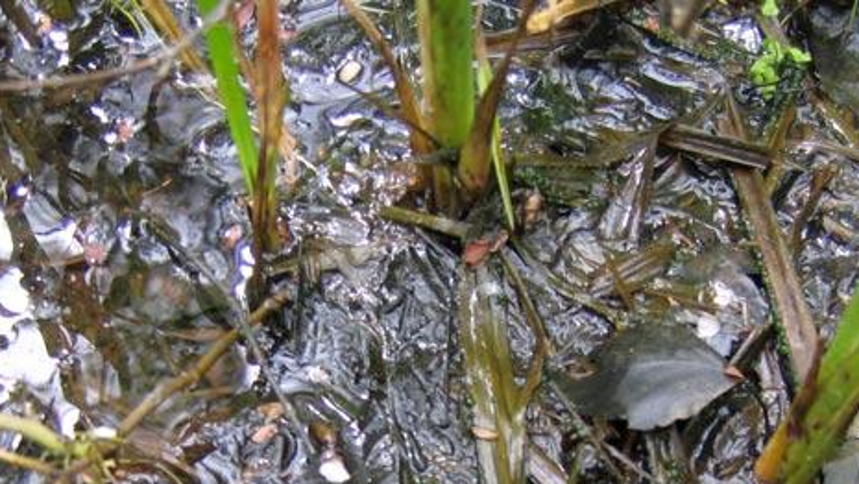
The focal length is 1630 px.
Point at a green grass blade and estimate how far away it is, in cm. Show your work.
Location: (494, 135)
Opposite edges: (477, 32), (512, 231)
Span in the image = √((512 − 477)² + (231 − 32)²) = 202 px
True span ≈ 6.7 cm
Distance from the camera = focal length × true span ÷ span in the image = 1630 × 6.7 ÷ 202 = 54.1 cm
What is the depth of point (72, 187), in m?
0.573
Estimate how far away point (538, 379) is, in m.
0.525
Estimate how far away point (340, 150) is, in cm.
57.8
